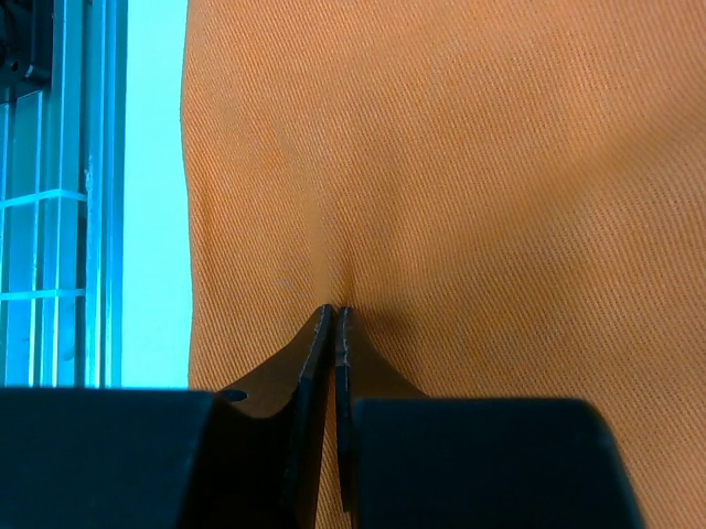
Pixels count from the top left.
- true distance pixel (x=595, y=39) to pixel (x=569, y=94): 1.7 centimeters
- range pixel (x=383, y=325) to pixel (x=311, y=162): 6.3 centimeters
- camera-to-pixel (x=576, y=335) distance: 12.4 centimeters
